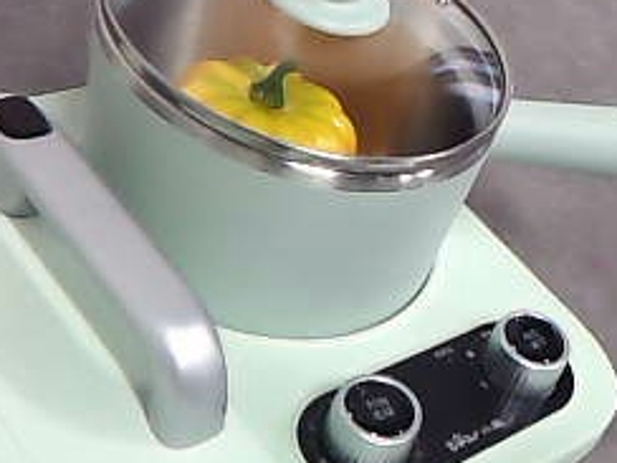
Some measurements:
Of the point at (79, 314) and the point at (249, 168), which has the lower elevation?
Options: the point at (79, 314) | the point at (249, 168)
the point at (79, 314)
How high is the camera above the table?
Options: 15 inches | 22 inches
15 inches
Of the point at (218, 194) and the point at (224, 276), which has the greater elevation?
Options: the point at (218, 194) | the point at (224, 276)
the point at (218, 194)
